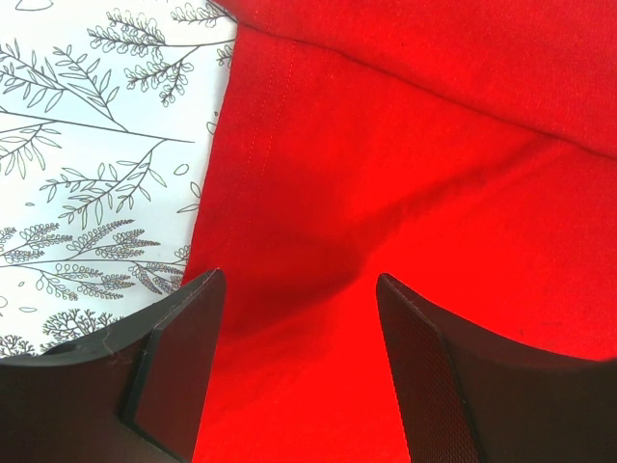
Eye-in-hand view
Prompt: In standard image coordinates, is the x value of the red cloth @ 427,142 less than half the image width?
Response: No.

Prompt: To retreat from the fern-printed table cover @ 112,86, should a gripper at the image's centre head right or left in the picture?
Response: Right.

